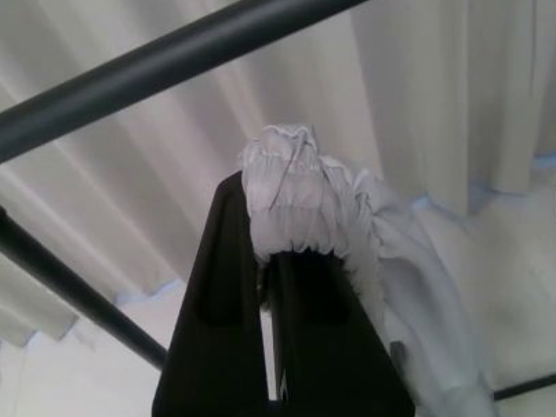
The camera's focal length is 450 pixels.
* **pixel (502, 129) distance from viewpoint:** 47 in
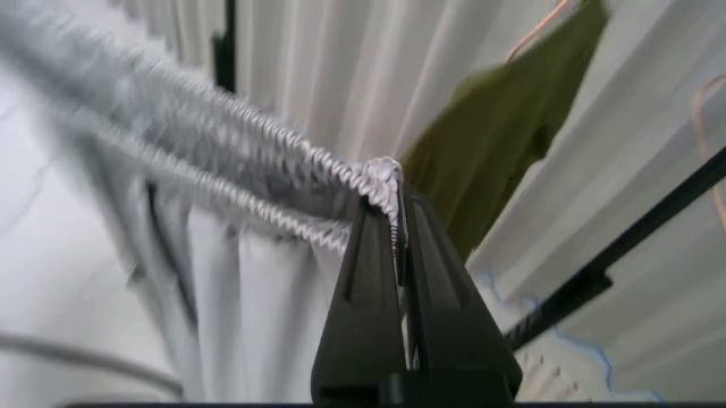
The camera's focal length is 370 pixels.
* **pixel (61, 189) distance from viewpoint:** 48 in
